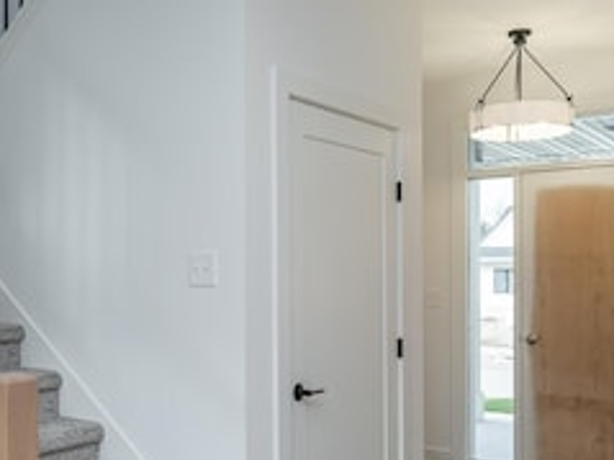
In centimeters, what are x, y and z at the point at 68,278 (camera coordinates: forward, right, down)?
(329, -98, 20)

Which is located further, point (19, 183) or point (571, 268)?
point (571, 268)

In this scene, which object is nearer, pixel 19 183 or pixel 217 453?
pixel 217 453

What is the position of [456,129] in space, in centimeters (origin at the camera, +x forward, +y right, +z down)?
(578, 100, -67)

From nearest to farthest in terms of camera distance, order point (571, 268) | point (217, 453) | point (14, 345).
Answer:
point (217, 453) → point (14, 345) → point (571, 268)

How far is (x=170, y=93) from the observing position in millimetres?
3009

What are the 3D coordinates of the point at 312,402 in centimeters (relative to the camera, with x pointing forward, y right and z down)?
(316, 1, 67)

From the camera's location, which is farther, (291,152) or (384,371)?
(384,371)

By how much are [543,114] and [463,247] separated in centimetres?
178

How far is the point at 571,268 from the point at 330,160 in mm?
2597

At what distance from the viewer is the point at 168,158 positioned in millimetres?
3002

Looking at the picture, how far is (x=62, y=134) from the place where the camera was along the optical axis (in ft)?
11.0

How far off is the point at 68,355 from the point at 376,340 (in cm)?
132

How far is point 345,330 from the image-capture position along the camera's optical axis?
11.2ft

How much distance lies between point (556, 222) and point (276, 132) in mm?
2999

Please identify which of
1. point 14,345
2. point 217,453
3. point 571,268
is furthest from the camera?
point 571,268

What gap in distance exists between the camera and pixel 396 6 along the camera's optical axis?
3.86 meters

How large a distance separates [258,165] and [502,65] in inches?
120

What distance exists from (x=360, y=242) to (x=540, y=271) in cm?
232

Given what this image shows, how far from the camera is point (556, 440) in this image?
5.36 m

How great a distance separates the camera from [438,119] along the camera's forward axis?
5859mm

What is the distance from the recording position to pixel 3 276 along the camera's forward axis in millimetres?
3525

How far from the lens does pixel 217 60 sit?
288 centimetres
